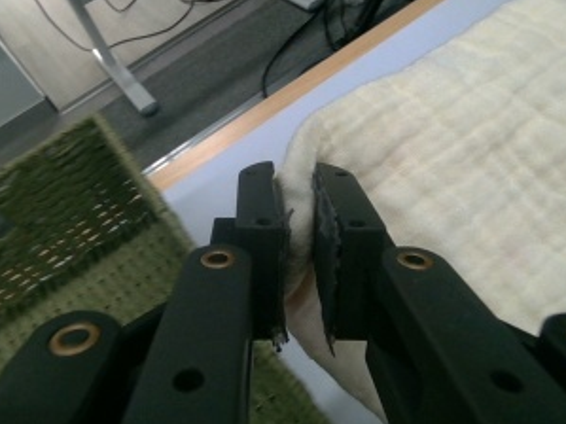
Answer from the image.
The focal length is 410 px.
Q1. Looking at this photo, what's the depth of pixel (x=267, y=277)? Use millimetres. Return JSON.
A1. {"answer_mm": 82}

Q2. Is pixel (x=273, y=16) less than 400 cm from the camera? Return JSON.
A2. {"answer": true}

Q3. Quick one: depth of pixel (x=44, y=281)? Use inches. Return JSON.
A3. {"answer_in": 12.9}

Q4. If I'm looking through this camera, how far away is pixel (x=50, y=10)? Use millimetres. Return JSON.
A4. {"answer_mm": 1831}

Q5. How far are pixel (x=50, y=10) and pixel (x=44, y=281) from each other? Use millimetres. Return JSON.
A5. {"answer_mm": 2002}

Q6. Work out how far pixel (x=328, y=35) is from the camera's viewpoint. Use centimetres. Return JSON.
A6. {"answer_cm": 146.7}

